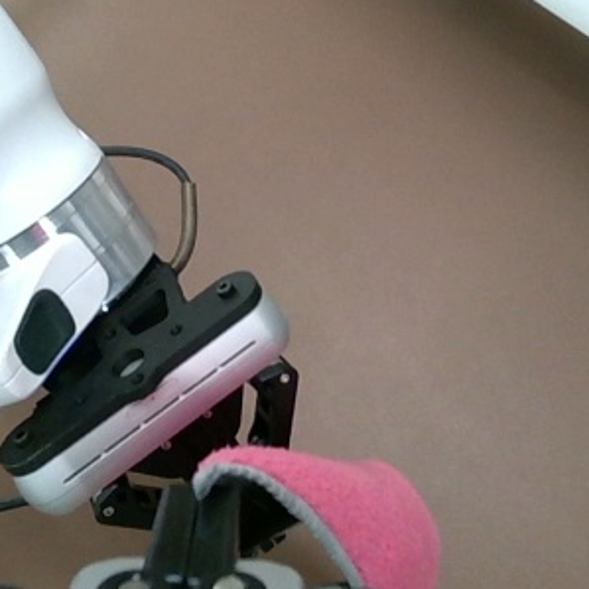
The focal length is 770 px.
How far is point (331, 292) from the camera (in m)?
0.631
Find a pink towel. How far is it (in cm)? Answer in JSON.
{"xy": [361, 509], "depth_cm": 15.6}
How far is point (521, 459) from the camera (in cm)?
55.6
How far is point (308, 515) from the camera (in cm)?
15.0
